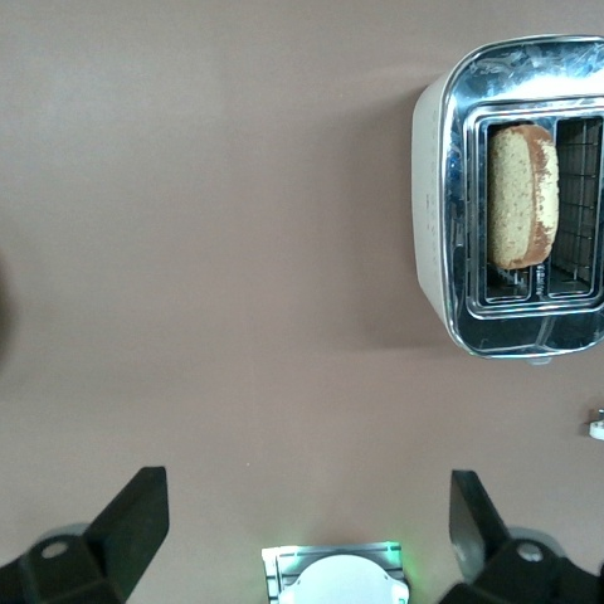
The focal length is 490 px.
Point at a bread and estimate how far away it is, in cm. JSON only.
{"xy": [522, 154], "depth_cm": 34.8}
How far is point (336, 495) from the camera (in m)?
0.67
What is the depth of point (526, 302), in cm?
40.4
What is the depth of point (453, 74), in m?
0.35
